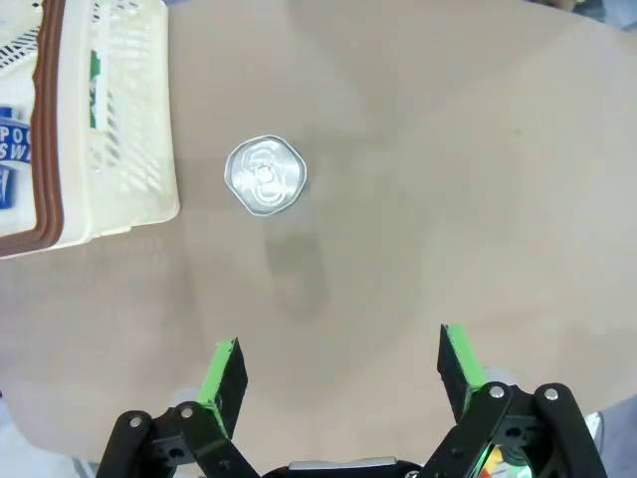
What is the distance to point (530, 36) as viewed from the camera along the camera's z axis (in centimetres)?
33.9

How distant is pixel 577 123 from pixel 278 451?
56.1cm

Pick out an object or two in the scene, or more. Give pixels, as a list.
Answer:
- blue Pocari Sweat can (14,134)

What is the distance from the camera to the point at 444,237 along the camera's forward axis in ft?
1.215

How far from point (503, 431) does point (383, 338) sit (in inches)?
11.87

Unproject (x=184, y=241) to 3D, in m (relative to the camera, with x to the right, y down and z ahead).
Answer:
(-0.142, -0.003, 0.363)

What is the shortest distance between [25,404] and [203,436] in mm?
562

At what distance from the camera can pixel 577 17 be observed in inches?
13.10

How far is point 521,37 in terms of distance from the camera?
1.112 ft

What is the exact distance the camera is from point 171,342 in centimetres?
37.8

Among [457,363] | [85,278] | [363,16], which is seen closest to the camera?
[457,363]

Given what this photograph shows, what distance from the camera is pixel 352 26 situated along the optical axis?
0.336 m

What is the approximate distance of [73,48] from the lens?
15.5 cm

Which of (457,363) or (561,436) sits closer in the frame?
(561,436)

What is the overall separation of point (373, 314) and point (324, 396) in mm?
114

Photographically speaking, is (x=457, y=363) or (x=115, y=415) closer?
(x=457, y=363)

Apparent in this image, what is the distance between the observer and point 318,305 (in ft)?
1.234

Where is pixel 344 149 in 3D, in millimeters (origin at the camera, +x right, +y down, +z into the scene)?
(26, -96, 355)
